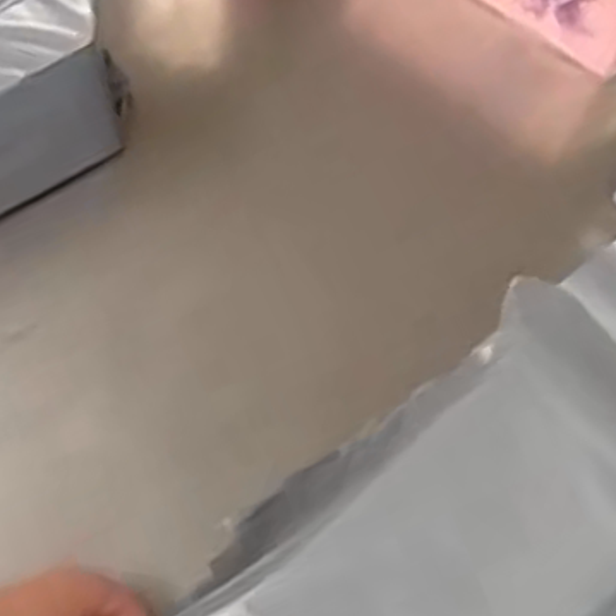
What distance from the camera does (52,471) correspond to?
27.84 inches

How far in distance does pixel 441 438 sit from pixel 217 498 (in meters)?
0.17

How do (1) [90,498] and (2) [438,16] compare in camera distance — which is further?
(2) [438,16]

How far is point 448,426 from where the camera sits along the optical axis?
0.61 meters

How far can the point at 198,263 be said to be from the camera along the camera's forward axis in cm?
77.2

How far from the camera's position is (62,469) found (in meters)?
0.71

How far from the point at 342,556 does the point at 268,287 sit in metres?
0.23

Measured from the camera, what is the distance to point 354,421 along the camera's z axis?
71.7 cm

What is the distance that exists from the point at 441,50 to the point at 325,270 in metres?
0.26

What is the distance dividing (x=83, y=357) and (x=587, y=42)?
0.43 metres

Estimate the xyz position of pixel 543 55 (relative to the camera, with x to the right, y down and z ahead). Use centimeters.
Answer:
(18.5, -19.8, 85.2)

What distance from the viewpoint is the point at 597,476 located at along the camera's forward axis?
612 mm

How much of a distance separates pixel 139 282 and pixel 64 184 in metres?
0.09

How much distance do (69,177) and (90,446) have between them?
188 mm

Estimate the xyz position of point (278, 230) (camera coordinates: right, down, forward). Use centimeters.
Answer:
(-2.1, -5.6, 78.0)

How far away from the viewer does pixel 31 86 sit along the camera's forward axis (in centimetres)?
65.6

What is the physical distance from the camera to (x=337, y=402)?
0.73m

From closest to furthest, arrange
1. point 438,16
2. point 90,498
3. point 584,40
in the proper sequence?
point 90,498 → point 584,40 → point 438,16

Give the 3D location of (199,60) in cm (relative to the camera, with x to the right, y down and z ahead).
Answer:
(-9.7, -22.2, 96.6)

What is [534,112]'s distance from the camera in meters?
0.89

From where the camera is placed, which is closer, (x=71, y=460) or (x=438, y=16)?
(x=71, y=460)

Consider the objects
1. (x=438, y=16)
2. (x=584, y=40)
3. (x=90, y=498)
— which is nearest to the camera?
(x=90, y=498)
